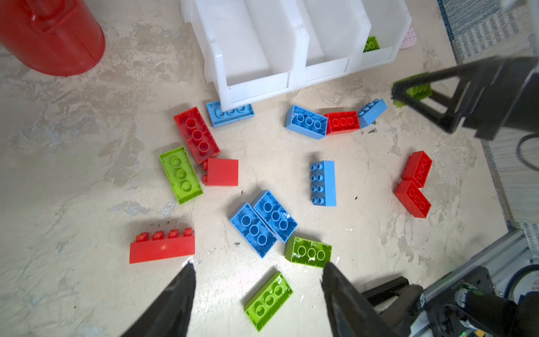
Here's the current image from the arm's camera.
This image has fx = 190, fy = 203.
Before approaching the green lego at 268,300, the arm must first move 15 mm right and 184 mm down.
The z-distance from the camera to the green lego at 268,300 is 256 mm.
